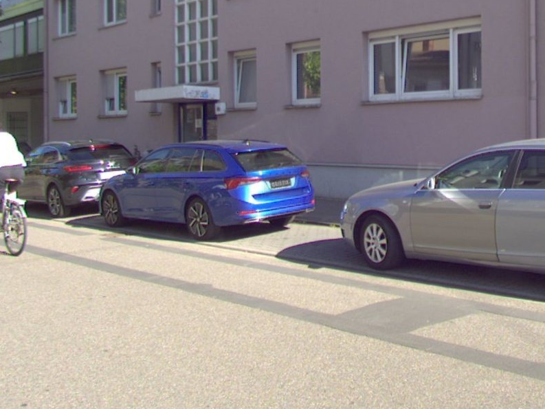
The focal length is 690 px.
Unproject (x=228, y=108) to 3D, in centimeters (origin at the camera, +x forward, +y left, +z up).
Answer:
(1751, 106, 234)

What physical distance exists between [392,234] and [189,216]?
4.26 m

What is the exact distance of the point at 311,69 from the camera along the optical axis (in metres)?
16.7

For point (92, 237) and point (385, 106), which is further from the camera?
point (385, 106)

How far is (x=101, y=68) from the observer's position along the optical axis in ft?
73.3

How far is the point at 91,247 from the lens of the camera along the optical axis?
35.6 ft

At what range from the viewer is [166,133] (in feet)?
64.5

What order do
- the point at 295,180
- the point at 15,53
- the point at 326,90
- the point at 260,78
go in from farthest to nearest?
the point at 15,53 > the point at 260,78 > the point at 326,90 > the point at 295,180

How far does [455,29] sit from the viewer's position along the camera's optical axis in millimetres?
12066

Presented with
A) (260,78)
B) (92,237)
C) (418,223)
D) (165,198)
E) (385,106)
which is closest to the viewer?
(418,223)

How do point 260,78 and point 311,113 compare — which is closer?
point 311,113

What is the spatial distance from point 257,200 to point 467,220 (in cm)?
401

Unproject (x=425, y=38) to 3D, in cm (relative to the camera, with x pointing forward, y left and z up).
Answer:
(1291, -298, 314)

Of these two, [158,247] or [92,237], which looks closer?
[158,247]

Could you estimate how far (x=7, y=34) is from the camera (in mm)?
33963

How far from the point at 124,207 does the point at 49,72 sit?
14783 mm

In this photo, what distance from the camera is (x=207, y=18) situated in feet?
65.0

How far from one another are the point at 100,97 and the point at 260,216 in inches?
551

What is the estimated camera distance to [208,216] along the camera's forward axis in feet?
34.6

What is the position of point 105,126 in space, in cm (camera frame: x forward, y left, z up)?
(2237, 511, 241)

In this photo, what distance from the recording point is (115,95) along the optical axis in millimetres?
22269

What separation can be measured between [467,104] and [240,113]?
6.74 metres

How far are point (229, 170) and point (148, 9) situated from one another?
36.9 ft
